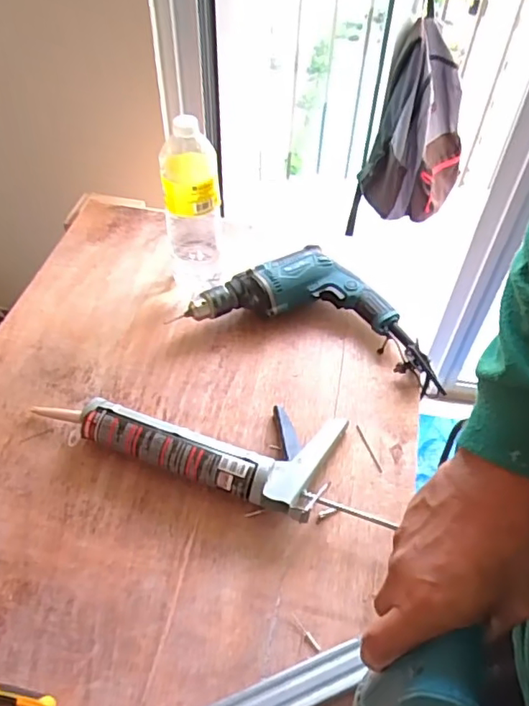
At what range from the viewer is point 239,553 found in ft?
1.985

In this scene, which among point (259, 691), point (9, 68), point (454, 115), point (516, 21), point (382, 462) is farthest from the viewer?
point (516, 21)

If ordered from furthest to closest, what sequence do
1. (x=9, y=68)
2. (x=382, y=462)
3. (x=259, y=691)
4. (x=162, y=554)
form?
(x=9, y=68) > (x=382, y=462) > (x=162, y=554) > (x=259, y=691)

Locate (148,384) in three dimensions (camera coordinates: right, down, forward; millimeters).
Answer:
(-154, 42, 743)

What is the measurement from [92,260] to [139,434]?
1.226ft

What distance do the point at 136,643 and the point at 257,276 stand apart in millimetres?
474

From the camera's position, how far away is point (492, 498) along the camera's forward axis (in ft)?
1.083

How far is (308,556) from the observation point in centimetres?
60.6

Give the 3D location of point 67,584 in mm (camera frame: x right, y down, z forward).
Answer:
(-203, 239, 576)

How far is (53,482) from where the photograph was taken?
0.647 m

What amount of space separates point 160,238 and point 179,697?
65.0cm

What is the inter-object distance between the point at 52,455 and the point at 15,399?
0.328ft

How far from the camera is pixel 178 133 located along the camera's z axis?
673mm

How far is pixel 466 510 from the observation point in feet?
1.099

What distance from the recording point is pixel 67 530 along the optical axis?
24.12 inches

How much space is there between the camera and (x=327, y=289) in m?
0.808

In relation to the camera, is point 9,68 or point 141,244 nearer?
point 141,244

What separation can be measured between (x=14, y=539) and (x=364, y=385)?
46.2cm

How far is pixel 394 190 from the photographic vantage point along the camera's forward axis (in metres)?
1.543

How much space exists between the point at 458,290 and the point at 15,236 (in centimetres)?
117.9

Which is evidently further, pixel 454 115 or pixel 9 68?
pixel 454 115

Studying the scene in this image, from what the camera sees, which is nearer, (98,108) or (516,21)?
(98,108)

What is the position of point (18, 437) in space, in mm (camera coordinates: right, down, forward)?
(-300, 103, 682)
